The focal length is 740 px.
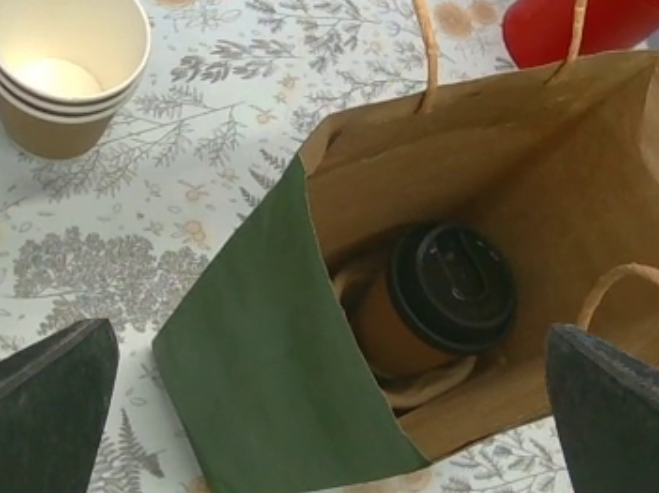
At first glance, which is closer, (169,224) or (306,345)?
(306,345)

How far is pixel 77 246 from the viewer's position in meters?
0.479

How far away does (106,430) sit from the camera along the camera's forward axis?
449mm

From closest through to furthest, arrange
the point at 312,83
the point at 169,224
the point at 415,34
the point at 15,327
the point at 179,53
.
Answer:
the point at 15,327 < the point at 169,224 < the point at 179,53 < the point at 312,83 < the point at 415,34

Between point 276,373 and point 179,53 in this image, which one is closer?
point 276,373

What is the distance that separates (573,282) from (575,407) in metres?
0.307

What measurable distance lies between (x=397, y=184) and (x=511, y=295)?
4.45 inches

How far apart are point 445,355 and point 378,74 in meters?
0.283

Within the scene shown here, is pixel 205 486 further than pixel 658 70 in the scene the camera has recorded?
Yes

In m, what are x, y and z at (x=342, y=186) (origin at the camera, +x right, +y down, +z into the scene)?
(0.006, -0.028, 0.346)

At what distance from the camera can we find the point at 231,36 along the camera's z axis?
1.902ft

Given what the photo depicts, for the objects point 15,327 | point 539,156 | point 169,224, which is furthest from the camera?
point 169,224

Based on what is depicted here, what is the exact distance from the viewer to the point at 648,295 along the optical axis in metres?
0.356

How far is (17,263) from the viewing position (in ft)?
1.512

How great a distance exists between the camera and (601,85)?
0.356 meters

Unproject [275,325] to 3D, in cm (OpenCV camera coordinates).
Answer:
(-2.1, 3.1, 28.7)

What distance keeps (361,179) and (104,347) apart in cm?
21.9

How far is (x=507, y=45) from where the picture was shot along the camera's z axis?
0.694 m

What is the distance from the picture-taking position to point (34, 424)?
112 mm

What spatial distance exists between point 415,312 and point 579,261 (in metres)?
0.096

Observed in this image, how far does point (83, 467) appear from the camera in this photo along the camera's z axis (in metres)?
0.133

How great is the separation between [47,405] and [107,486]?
354mm

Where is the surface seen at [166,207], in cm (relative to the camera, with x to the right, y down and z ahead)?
(-11.3, -2.7, 51.2)
